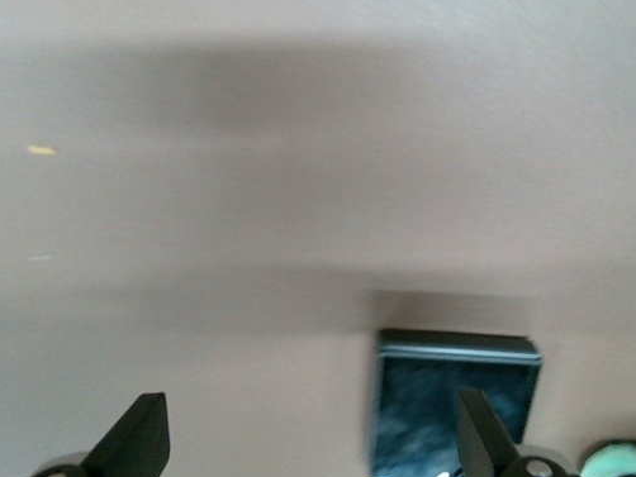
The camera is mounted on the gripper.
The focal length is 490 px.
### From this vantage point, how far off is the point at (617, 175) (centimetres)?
18.8 cm

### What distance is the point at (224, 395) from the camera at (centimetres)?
24.6 cm

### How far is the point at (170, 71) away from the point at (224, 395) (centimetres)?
15.3 cm

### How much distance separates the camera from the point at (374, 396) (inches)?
8.8 in

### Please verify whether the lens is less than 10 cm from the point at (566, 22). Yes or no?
No

